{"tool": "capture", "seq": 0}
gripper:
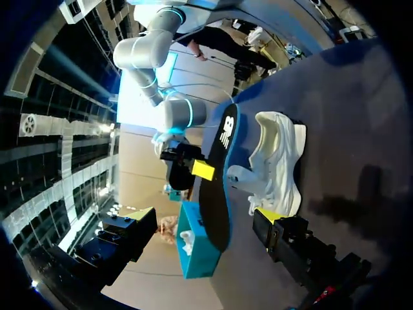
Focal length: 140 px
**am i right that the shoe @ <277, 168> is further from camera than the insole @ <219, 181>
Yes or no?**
Yes

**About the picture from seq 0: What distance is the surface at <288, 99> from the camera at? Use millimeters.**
319

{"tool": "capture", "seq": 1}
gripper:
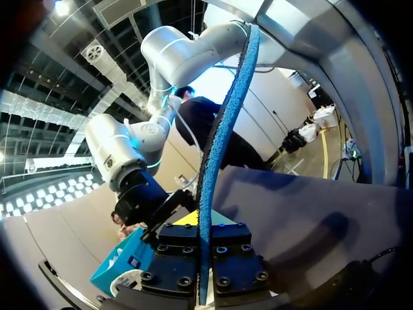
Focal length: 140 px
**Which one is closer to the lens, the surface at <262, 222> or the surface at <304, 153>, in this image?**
surface at <262, 222>

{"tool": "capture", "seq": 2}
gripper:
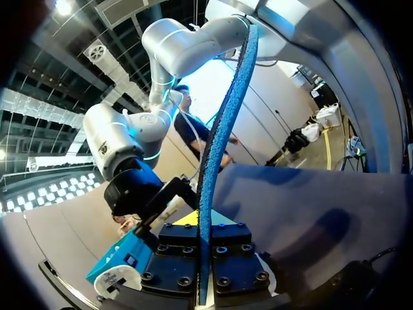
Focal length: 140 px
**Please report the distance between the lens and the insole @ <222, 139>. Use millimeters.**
64

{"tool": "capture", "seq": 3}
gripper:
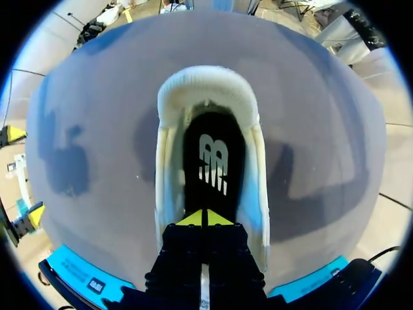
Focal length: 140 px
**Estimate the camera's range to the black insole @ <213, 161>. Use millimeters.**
126

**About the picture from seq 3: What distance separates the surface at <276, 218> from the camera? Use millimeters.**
180

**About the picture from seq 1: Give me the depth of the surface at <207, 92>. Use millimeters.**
1581

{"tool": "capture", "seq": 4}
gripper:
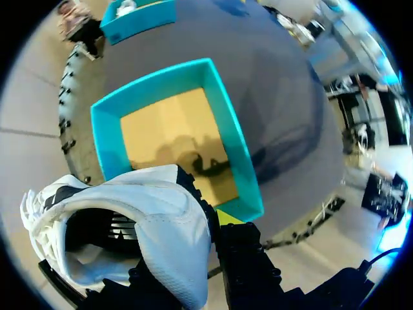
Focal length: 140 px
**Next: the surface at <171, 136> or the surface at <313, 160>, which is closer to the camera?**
surface at <171, 136>

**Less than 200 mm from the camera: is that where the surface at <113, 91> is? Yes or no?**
No

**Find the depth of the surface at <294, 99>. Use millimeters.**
418

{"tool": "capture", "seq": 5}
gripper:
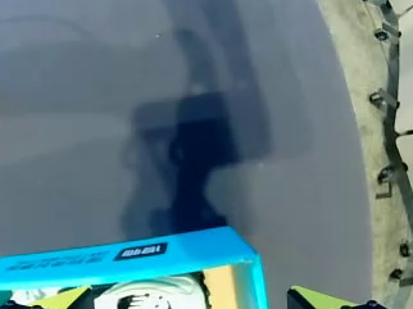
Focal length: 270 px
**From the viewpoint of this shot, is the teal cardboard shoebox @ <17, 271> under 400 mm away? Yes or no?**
Yes

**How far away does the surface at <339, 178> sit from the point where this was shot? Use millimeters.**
375

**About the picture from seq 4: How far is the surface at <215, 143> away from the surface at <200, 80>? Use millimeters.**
184

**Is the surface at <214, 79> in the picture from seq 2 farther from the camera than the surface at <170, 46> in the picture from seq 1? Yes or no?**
Yes

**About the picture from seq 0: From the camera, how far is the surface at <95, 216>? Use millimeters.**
4703

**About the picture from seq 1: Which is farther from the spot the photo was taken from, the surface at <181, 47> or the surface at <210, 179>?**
surface at <181, 47>

